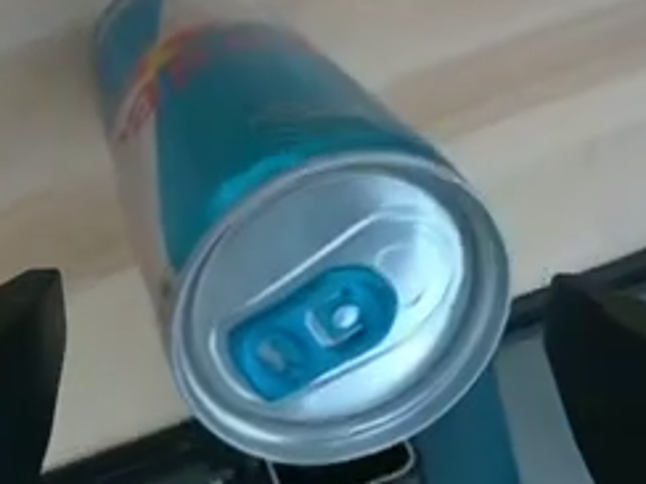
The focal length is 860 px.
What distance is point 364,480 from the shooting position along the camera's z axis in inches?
10.37

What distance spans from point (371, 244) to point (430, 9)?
15.2 centimetres

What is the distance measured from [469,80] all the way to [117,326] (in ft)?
0.442

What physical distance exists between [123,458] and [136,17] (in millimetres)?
161

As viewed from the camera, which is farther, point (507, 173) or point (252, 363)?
point (507, 173)

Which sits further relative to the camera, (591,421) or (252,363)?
(252,363)

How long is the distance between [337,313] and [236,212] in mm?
21

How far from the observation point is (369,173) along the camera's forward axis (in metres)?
0.117

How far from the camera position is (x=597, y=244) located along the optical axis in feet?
1.039

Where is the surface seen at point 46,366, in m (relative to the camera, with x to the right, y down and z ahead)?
(-0.032, 0.014, 0.097)

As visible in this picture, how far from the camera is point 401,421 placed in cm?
13.7

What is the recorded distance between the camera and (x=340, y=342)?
0.127 m

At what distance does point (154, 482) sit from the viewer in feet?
0.973

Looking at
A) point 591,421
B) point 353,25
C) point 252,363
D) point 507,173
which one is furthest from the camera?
point 507,173

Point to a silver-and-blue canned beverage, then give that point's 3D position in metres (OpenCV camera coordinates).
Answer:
(300,257), at (-0.003, 0.002, 0.120)

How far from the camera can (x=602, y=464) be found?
0.331ft

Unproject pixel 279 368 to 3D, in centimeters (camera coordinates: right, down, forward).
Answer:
(-0.7, 1.8, 12.6)

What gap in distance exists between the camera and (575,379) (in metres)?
0.106
